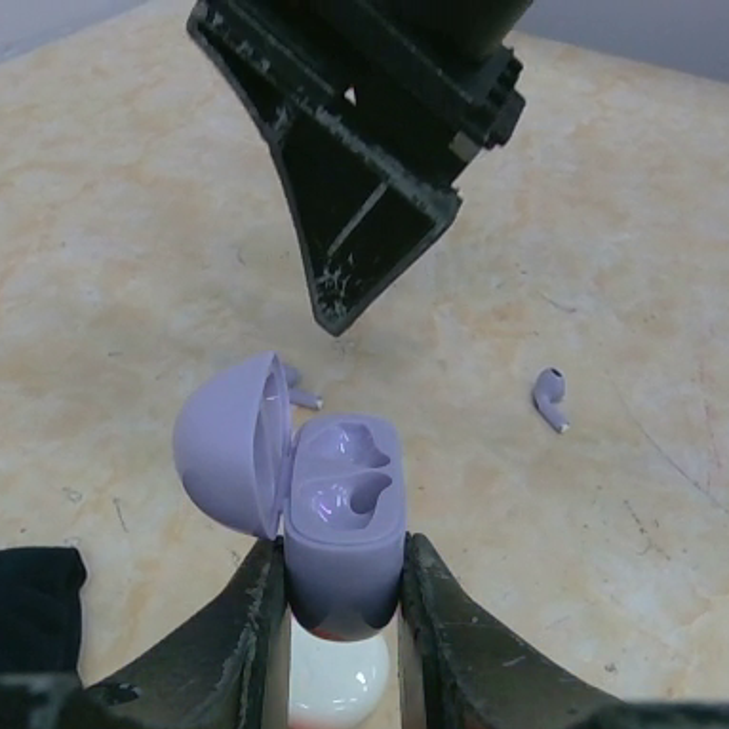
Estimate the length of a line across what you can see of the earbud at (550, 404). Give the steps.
True size: about 2.8 cm
Edge pixels: (547, 368), (552, 427)
Apparent size = sqrt((552 - 547)^2 + (427 - 368)^2) = 59 px
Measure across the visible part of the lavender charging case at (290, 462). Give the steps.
True size: about 4.6 cm
Edge pixels: (215, 377), (398, 583)
Apparent size = sqrt((398 - 215)^2 + (583 - 377)^2) = 276 px
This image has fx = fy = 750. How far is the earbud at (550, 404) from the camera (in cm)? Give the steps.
Distance from the camera = focal length * true size / apparent size = 750 * 2.8 / 59 = 35.6 cm
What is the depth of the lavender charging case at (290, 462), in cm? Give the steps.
Distance from the camera = focal length * true size / apparent size = 750 * 4.6 / 276 = 12.5 cm
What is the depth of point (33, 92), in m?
0.582
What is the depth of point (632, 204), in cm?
48.2
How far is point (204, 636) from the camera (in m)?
0.092
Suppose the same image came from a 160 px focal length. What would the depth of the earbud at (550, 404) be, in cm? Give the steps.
Distance from the camera = focal length * true size / apparent size = 160 * 2.8 / 59 = 7.6 cm
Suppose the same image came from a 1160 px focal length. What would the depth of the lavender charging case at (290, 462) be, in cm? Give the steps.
Distance from the camera = focal length * true size / apparent size = 1160 * 4.6 / 276 = 19.3 cm
